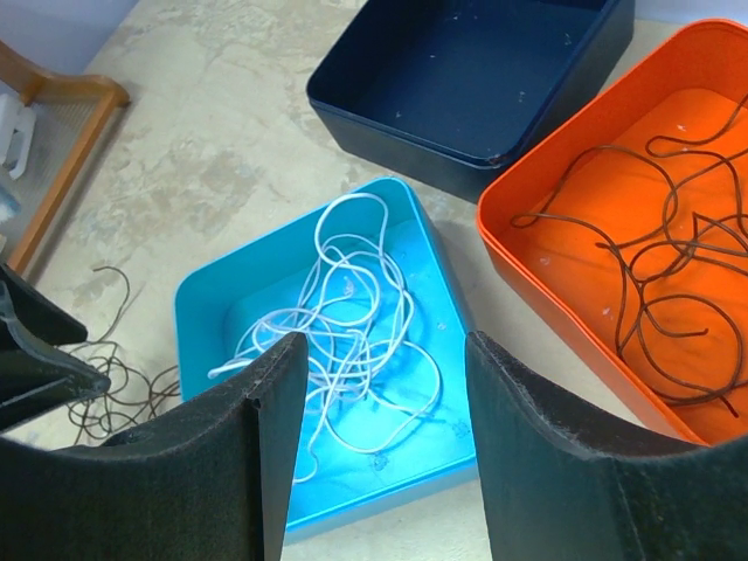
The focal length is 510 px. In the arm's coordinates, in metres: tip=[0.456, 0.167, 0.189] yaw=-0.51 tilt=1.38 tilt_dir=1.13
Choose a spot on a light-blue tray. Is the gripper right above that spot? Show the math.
Light-blue tray: at (248, 283)
Spot straight below the gripper: (496, 440)
Error right in the image ≈ -0.172 m
Error up in the image ≈ 0.125 m
Image right, in the arm's axes = (cos(yaw), sin(yaw)) = (cos(-0.51), sin(-0.51)) = (0.873, -0.488)
Image up, in the arm's axes = (-sin(yaw), cos(yaw)) = (0.488, 0.873)
Move = error right * image right + error up * image up = -0.172 * (0.873, -0.488) + 0.125 * (0.488, 0.873) = (-0.089, 0.193) m
Target = tip + move = (0.456, 0.167) + (-0.089, 0.193) = (0.367, 0.360) m
Distance to move = sqrt((-0.089)^2 + 0.193^2) = 0.213 m
Lined up (within 0.02 m)? 0.213 >= 0.02, so no
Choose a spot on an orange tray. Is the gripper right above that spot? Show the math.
Orange tray: at (674, 98)
Spot straight below the gripper: (496, 440)
Error right in the image ≈ 0.142 m
Error up in the image ≈ 0.209 m
Image right, in the arm's axes = (cos(yaw), sin(yaw)) = (cos(-0.51), sin(-0.51)) = (0.873, -0.488)
Image up, in the arm's axes = (-sin(yaw), cos(yaw)) = (0.488, 0.873)
Move = error right * image right + error up * image up = 0.142 * (0.873, -0.488) + 0.209 * (0.488, 0.873) = (0.226, 0.113) m
Target = tip + move = (0.456, 0.167) + (0.226, 0.113) = (0.682, 0.280) m
Distance to move = sqrt(0.226^2 + 0.113^2) = 0.253 m
Lined up (within 0.02 m)? 0.253 >= 0.02, so no
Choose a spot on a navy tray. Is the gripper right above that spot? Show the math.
Navy tray: at (451, 78)
Spot straight below the gripper: (496, 440)
Error right in the image ≈ -0.006 m
Error up in the image ≈ 0.288 m
Image right, in the arm's axes = (cos(yaw), sin(yaw)) = (cos(-0.51), sin(-0.51)) = (0.873, -0.488)
Image up, in the arm's axes = (-sin(yaw), cos(yaw)) = (0.488, 0.873)
Move = error right * image right + error up * image up = -0.006 * (0.873, -0.488) + 0.288 * (0.488, 0.873) = (0.135, 0.254) m
Target = tip + move = (0.456, 0.167) + (0.135, 0.254) = (0.591, 0.421) m
Distance to move = sqrt(0.135^2 + 0.254^2) = 0.288 m
Lined up (within 0.02 m)? 0.288 >= 0.02, so no
